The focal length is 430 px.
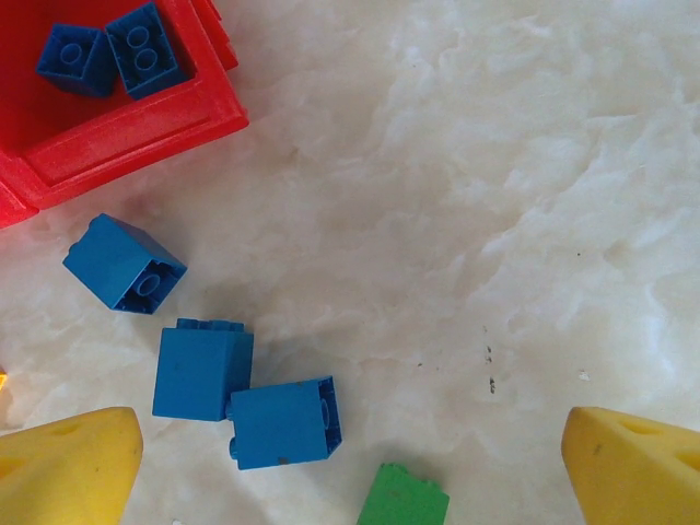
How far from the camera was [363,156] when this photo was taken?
0.743ft

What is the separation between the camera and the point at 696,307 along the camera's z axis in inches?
7.38

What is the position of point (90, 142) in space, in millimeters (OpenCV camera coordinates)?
(-126, -60, 206)

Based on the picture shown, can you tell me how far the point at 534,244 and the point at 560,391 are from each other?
0.222 feet

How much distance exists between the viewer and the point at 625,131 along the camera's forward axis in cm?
20.7

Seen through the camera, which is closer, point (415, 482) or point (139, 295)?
point (415, 482)

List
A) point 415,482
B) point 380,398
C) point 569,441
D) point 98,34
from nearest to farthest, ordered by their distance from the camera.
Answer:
1. point 569,441
2. point 415,482
3. point 380,398
4. point 98,34

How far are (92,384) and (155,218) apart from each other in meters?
0.10

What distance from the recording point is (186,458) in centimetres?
21.2

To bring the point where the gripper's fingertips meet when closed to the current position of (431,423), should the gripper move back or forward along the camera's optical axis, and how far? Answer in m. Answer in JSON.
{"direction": "forward", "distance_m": 0.103}

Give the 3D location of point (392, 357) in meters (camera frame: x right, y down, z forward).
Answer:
(0.020, 0.043, 0.205)

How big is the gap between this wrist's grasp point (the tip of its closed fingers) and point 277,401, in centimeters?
9.2

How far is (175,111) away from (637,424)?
21.1cm

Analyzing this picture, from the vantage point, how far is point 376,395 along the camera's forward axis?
0.20 meters

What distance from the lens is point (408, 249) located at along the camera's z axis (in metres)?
0.21

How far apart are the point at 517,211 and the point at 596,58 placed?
0.297 feet

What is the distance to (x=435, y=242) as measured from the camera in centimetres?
21.2

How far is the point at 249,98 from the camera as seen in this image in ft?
0.80

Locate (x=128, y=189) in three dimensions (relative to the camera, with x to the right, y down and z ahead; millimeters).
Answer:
(-128, -45, 246)

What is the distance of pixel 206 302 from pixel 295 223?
0.06m

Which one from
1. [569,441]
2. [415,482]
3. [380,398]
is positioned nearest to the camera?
[569,441]

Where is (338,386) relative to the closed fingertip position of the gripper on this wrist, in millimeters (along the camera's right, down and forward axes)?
(-6, 22, 113)

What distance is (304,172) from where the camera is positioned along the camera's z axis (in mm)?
230

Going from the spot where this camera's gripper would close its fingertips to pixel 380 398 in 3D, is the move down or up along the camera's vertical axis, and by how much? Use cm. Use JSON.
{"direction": "down", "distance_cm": 2.7}

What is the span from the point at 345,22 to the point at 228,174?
11.0cm

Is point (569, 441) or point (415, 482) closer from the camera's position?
point (569, 441)

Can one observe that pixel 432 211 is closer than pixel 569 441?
No
